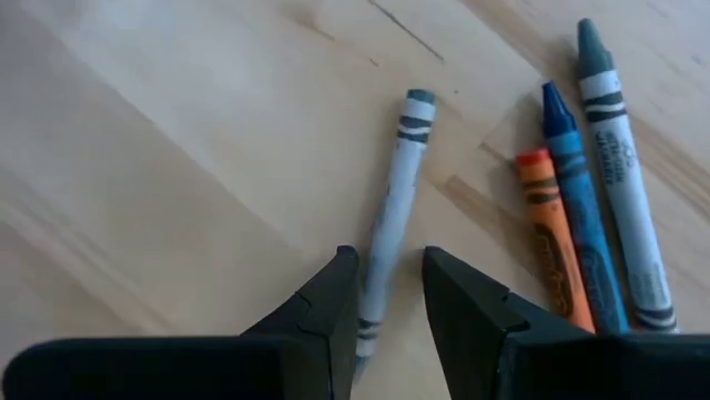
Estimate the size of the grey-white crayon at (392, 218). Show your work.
True size ≈ 8.9 cm
Endpoints: (356, 366), (424, 90)
Apparent size = √((424 - 356)² + (366 - 90)²) = 284 px
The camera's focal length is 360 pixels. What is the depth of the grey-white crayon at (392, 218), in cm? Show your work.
Depth = focal length × true size / apparent size = 360 × 8.9 / 284 = 11.3 cm
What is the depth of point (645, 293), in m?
0.099
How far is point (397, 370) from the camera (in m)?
0.116
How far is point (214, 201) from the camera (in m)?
0.115
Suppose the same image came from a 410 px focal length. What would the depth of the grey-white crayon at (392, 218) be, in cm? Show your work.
Depth = focal length × true size / apparent size = 410 × 8.9 / 284 = 12.8 cm
